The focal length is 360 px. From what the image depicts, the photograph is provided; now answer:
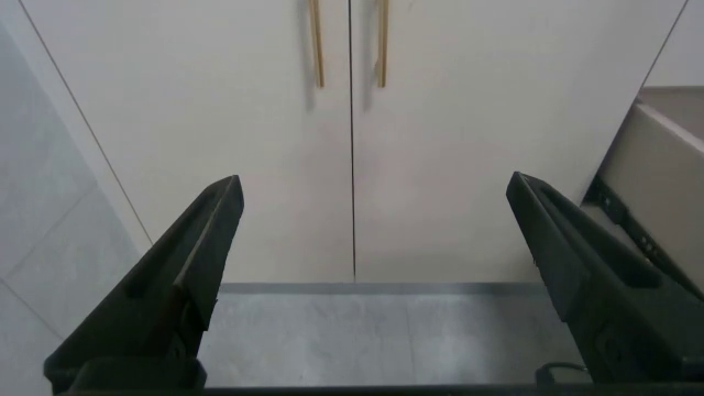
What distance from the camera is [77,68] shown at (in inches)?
19.33

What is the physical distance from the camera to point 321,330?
0.815m

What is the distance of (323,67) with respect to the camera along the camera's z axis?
0.484m

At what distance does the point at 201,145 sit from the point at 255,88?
13.8cm

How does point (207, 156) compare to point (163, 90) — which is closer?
point (163, 90)

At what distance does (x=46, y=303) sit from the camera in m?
0.521

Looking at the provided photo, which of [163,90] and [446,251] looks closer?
[163,90]

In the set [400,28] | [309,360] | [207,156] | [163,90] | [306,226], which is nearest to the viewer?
[400,28]

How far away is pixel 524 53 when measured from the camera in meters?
0.467

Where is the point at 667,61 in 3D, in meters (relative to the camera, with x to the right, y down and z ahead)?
(0.418, -0.186, 0.471)

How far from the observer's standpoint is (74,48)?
473mm

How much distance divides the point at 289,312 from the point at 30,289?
0.484 metres

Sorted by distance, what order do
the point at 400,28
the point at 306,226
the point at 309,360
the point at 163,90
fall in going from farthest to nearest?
the point at 309,360 → the point at 306,226 → the point at 163,90 → the point at 400,28

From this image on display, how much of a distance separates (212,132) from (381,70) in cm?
27.3

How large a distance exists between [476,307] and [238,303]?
571 millimetres

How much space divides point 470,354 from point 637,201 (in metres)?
0.442

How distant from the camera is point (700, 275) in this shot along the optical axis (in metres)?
0.428

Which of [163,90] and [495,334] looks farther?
[495,334]

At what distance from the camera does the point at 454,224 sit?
26.37 inches

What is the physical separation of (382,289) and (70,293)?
23.95 inches

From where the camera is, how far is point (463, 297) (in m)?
0.876

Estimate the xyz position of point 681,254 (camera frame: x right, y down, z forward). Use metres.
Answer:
(0.420, 0.066, 0.452)

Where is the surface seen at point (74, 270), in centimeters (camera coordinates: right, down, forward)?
(-43.7, 10.7, 56.8)
